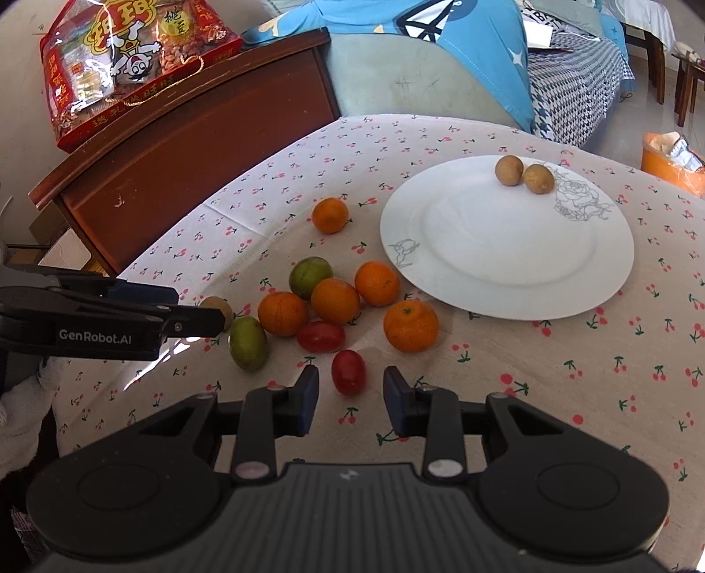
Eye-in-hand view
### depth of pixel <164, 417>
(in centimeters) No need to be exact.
7 centimeters

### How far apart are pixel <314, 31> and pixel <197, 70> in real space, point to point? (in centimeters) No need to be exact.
24 centimeters

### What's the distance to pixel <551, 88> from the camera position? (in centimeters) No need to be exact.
39 centimeters

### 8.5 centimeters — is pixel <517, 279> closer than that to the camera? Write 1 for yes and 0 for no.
0

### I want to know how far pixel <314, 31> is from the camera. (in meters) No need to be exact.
0.39 meters

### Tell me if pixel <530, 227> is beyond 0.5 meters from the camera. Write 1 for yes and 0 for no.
0

